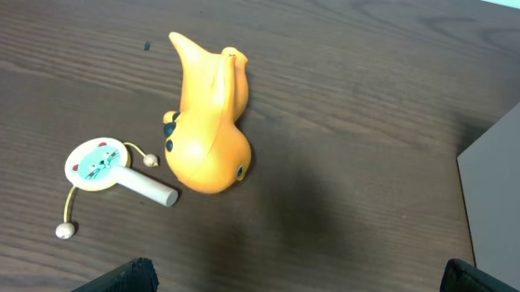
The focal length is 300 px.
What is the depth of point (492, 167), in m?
0.265
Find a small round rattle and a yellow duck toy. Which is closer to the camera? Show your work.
Small round rattle: at (99, 161), depth ≈ 26.0 cm
Yellow duck toy: at (208, 148), depth ≈ 22.1 cm
Comparison: 22.1 < 26.0
Answer: yellow duck toy
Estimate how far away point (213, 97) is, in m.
0.242
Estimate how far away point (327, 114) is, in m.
0.333
